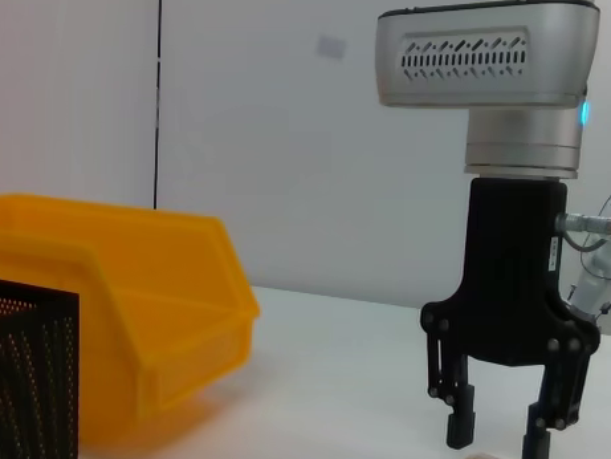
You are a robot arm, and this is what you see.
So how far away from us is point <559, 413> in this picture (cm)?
approximately 39.4 cm
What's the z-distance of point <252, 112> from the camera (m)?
approximately 0.866 m
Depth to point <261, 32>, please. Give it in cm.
approximately 85.0 cm
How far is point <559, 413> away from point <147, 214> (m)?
approximately 0.301 m
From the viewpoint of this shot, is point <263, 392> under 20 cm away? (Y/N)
N
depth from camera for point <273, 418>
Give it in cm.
approximately 51.8 cm
